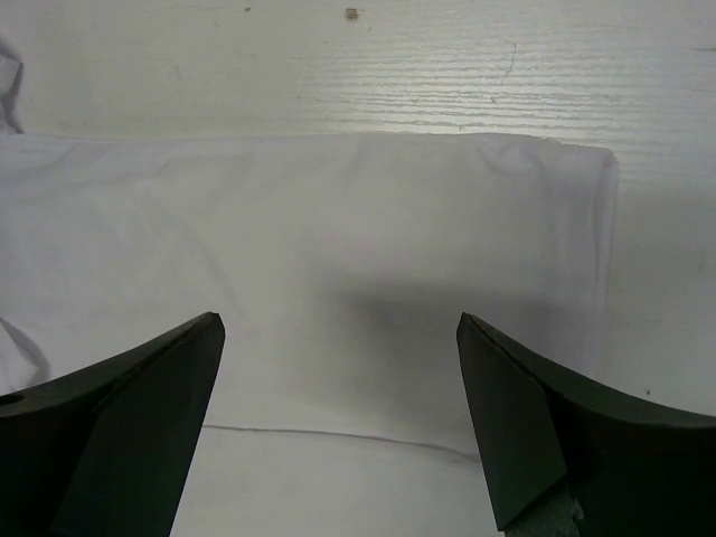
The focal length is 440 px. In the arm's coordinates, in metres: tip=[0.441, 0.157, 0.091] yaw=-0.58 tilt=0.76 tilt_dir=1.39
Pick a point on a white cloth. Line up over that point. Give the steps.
White cloth: at (339, 252)
Where the gripper would land: (399, 279)
Error right in the picture: about -0.032 m
Error up in the picture: about 0.011 m
Picture right, in the arm's axes = (cos(yaw), sin(yaw)) = (cos(-0.58), sin(-0.58)) = (0.836, -0.548)
Picture up, in the arm's axes = (-sin(yaw), cos(yaw)) = (0.548, 0.836)
Move = error right * picture right + error up * picture up = -0.032 * (0.836, -0.548) + 0.011 * (0.548, 0.836) = (-0.021, 0.027) m
New position = tip + move = (0.441, 0.157) + (-0.021, 0.027) = (0.420, 0.184) m
Length of the move = sqrt((-0.021)^2 + 0.027^2) = 0.034 m
Lined up to begin with (within 0.02 m)? 0.034 >= 0.02, so no
